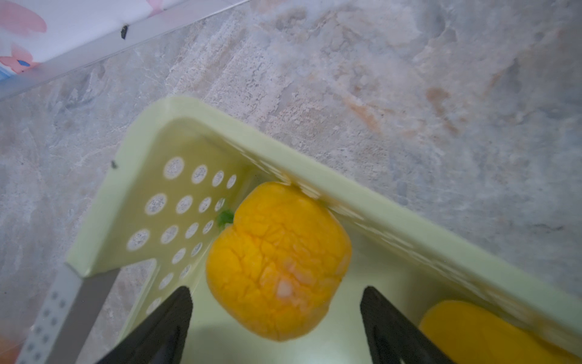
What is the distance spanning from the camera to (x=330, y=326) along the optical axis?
5.21 inches

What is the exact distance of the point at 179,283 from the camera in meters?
0.128

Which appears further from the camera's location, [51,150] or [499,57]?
[51,150]

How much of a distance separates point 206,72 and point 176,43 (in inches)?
1.65

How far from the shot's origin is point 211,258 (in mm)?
94

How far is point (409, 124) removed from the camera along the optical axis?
0.130 metres

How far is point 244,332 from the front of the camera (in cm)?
14.2

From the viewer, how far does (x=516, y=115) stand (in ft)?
0.394

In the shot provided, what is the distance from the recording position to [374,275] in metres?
0.128

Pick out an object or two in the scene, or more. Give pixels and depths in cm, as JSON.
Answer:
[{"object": "yellow peach", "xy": [277, 252], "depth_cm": 8.3}]

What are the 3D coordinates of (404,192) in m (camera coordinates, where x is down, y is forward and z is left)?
(0.006, 0.126, -0.078)

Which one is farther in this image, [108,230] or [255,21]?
[255,21]

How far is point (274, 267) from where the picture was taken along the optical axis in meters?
0.082

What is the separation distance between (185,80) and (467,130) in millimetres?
204

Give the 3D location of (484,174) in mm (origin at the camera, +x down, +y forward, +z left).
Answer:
(-4, 118, -120)

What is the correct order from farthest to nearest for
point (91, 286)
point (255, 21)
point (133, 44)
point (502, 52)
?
point (133, 44)
point (255, 21)
point (502, 52)
point (91, 286)

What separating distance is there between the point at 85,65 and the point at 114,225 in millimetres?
212

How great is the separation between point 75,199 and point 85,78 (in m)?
0.107
